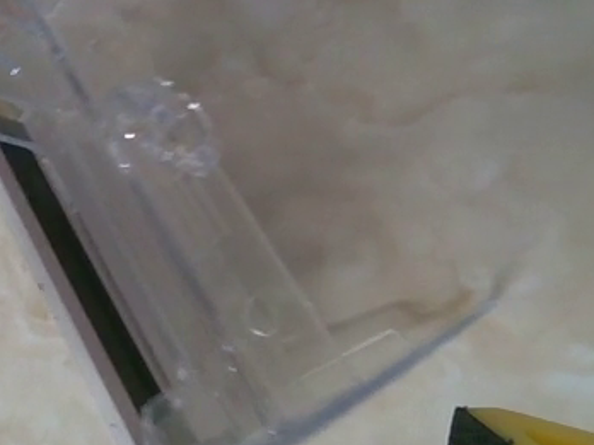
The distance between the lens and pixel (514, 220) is 0.162 meters.
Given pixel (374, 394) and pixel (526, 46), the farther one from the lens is pixel (374, 394).
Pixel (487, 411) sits 0.091 meters from the camera.
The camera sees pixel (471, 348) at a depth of 0.168 meters.
